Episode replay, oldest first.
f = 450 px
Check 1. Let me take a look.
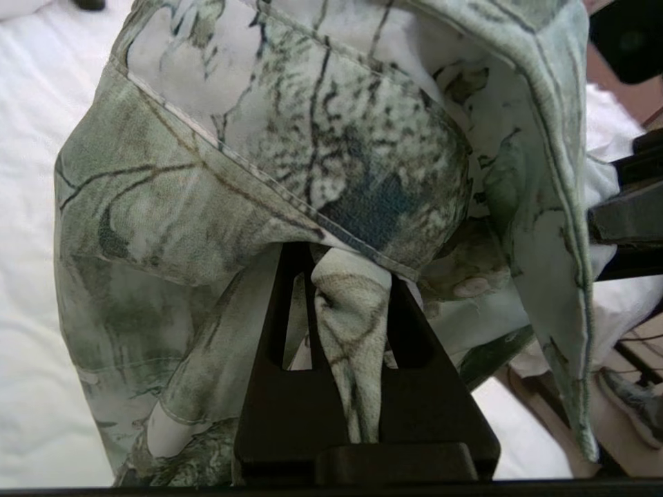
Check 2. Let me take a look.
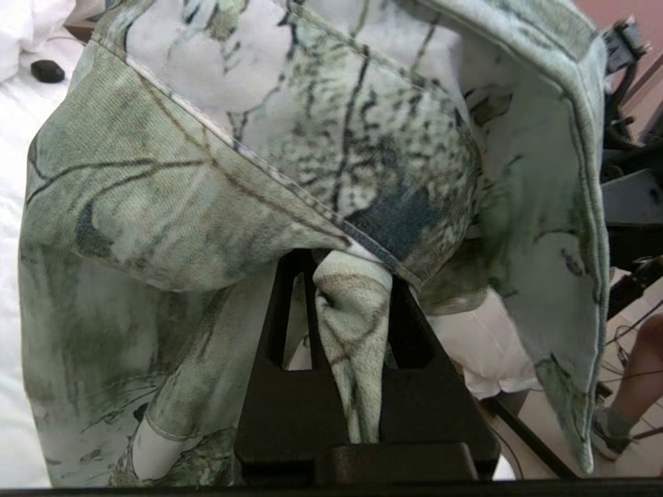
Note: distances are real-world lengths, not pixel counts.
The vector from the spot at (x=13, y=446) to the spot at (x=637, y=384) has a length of 189.6 cm.
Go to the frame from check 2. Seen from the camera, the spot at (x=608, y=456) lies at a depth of 173.2 cm.
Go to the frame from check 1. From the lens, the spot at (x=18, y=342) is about 41.6 cm away.
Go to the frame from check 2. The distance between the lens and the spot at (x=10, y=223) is 59.0 cm.
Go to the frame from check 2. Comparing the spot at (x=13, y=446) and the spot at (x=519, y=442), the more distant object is the spot at (x=519, y=442).
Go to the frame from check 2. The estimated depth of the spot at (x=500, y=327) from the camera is 116.4 cm.
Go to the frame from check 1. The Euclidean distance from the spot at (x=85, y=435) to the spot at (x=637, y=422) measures 192.8 cm.
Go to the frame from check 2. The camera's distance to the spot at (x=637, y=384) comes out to 167.3 cm.
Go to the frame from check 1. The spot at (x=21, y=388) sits 39.2 cm from the camera.
